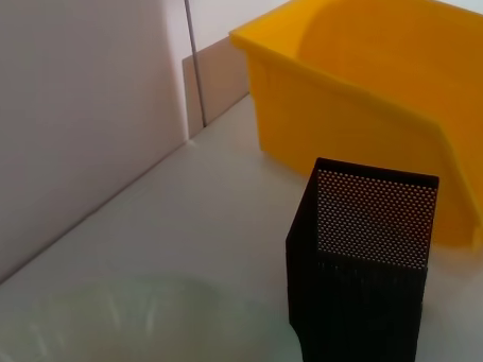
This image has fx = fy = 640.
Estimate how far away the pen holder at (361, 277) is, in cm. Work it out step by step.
Actual size ≈ 7.1 cm
Opposite edges: (285, 265), (424, 284)
Size in pixels = √((424 - 285)² + (284 - 265)²) = 140 px
Distance = focal length · actual size / size in pixels = 640 · 7.1 / 140 = 32.5 cm
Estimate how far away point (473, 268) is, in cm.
44.8
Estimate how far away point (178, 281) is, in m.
0.38
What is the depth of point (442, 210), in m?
0.42
